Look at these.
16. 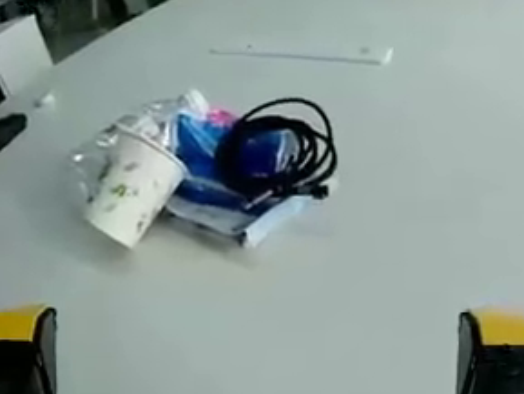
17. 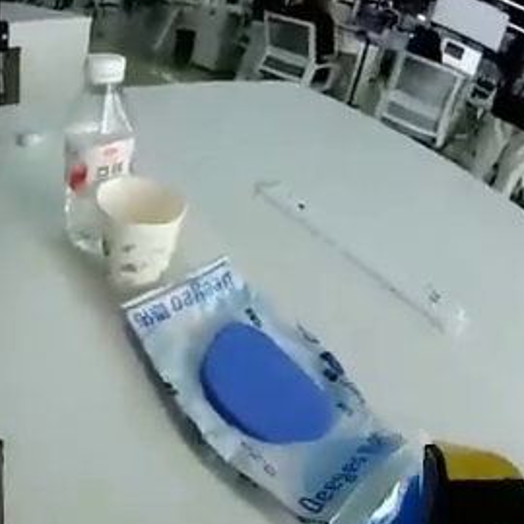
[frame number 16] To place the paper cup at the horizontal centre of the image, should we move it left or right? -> right
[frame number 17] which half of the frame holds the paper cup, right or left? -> left
